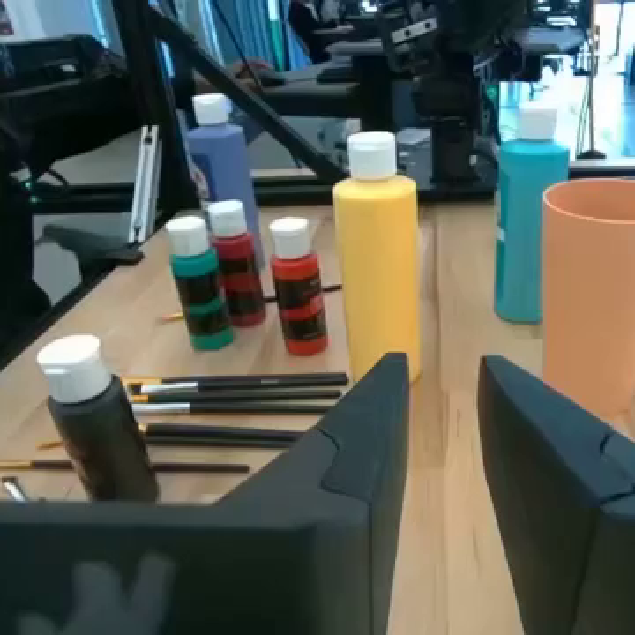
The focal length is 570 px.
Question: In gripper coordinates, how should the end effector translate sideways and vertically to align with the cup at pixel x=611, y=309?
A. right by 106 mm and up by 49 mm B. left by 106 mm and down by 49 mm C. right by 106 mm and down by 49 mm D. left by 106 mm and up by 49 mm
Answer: C.

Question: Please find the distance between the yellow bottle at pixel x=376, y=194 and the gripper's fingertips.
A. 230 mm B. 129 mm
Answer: A.

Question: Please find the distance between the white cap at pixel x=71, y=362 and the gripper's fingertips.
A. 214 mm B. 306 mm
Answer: A.

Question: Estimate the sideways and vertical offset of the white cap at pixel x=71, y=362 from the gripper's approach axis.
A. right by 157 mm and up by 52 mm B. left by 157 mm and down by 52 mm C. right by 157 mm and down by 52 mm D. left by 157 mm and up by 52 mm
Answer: B.

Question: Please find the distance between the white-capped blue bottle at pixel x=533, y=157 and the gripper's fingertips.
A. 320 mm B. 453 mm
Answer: A.

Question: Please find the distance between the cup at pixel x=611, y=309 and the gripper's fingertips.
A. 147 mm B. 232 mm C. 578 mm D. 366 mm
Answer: B.

